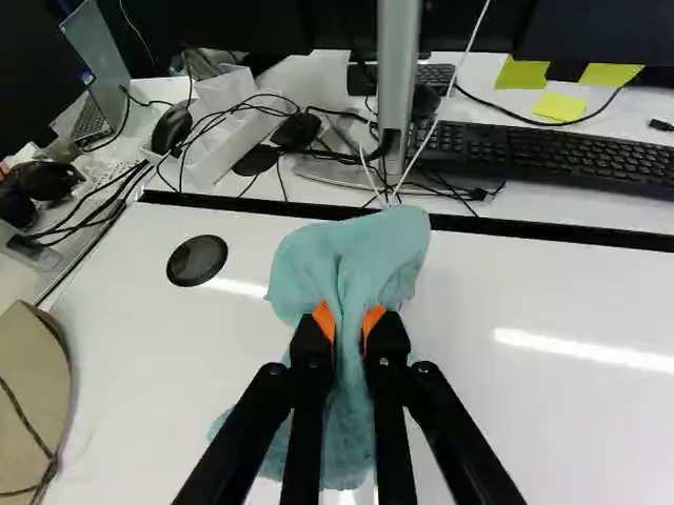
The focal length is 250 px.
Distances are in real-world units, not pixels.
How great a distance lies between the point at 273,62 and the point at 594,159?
1.923 ft

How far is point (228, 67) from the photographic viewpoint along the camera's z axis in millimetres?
472

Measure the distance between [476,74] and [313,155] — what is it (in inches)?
17.33

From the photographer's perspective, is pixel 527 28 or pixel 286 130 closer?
pixel 527 28

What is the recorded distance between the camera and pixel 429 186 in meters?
0.385

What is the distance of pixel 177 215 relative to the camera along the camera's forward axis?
0.421 meters

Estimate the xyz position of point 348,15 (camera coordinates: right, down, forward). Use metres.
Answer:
(0.002, -0.317, 0.318)

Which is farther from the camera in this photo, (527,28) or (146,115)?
(146,115)

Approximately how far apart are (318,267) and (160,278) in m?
0.327

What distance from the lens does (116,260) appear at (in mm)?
384

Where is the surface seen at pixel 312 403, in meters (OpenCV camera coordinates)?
(-0.014, 0.060, 0.105)

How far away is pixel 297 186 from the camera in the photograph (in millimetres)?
424

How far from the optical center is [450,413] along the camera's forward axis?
0.329 ft

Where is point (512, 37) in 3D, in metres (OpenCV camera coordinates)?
(0.203, -0.274, 0.298)

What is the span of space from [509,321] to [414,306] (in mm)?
105

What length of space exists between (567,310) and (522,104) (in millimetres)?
423

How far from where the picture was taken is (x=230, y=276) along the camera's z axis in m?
0.350

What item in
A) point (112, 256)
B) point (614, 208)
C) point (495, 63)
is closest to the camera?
point (614, 208)

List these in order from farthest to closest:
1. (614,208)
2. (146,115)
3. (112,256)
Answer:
1. (146,115)
2. (112,256)
3. (614,208)

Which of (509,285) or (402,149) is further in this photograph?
(402,149)

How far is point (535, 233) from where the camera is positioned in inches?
13.52

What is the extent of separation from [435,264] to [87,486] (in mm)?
447

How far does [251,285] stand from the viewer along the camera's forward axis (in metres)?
0.340
